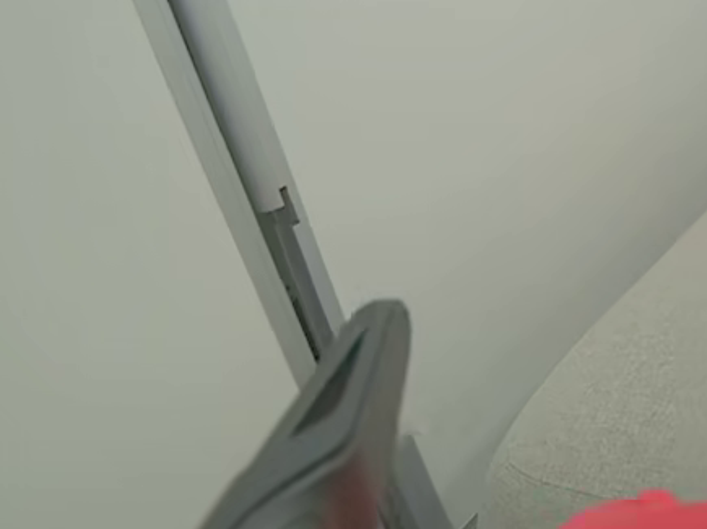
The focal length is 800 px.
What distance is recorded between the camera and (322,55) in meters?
0.741

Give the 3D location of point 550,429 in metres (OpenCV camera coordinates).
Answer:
(0.127, 0.110, 0.516)

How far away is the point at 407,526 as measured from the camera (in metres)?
0.827

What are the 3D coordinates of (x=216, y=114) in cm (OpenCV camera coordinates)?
(-10.4, -11.9, 68.3)

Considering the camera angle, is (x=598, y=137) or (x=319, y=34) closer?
(x=319, y=34)

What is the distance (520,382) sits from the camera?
93.5cm

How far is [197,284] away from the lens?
0.655m

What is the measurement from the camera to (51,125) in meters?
0.586

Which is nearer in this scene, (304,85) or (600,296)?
(304,85)

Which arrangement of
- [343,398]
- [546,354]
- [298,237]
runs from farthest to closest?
[546,354], [298,237], [343,398]

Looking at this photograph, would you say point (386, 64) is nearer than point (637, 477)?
No

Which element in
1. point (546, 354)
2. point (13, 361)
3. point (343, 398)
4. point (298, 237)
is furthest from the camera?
point (546, 354)

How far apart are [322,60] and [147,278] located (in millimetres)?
250

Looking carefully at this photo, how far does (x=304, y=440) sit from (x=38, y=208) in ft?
1.740

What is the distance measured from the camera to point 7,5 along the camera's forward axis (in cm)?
56.9

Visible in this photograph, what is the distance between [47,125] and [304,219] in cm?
21.6

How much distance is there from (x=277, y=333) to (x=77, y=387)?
161mm

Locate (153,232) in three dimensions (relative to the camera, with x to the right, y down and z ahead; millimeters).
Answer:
(-138, -23, 630)

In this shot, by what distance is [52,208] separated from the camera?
23.08 inches

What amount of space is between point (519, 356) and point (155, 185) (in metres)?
0.477

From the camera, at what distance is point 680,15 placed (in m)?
1.222

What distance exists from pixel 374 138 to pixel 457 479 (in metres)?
0.373

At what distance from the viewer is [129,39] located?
0.622 m
